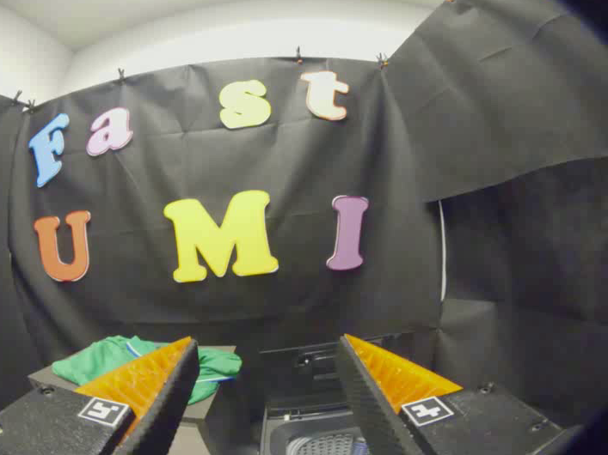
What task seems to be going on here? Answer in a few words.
Possibly handling a piece of cloth
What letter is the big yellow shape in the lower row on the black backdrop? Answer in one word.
M
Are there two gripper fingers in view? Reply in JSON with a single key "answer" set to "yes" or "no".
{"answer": "yes"}
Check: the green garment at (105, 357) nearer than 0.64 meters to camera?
Yes
